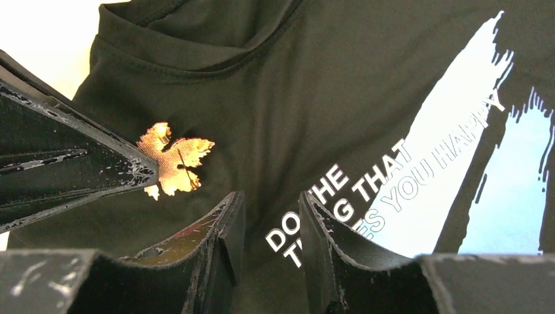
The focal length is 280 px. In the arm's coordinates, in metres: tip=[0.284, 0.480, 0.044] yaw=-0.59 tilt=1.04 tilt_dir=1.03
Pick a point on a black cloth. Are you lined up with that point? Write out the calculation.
Black cloth: at (351, 97)
Where the gripper would land, going straight down: (273, 199)
Error right in the picture ≈ 0.049 m
Error up in the picture ≈ 0.062 m
Picture right, in the arm's axes = (cos(yaw), sin(yaw)) = (cos(-0.59), sin(-0.59)) = (0.831, -0.556)
Picture up, in the arm's axes = (-sin(yaw), cos(yaw)) = (0.556, 0.831)
Move = error right × picture right + error up × picture up = 0.049 × (0.831, -0.556) + 0.062 × (0.556, 0.831) = (0.075, 0.024) m
Goal = tip + move = (0.284, 0.480) + (0.075, 0.024) = (0.359, 0.504) m
Distance to move = √(0.075² + 0.024²) = 0.079 m
Lined up (within 0.02 m)? 0.079 ≥ 0.02, so no
